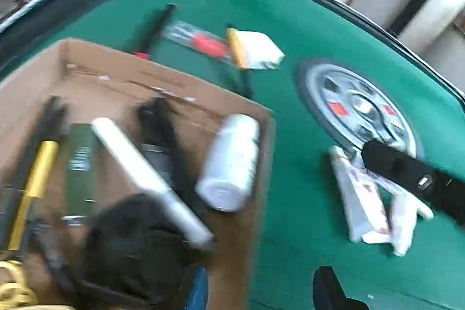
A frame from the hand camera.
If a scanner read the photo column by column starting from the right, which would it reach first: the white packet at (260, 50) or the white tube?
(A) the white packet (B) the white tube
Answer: A
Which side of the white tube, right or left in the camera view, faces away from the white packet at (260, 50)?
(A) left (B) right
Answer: A
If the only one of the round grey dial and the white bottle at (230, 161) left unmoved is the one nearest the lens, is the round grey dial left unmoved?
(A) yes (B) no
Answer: B
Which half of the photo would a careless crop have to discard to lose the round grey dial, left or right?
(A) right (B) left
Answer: A
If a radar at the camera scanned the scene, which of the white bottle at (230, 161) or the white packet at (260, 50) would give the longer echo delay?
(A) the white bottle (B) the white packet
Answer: B
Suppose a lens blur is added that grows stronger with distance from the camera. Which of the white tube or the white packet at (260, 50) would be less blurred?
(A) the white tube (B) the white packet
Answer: A
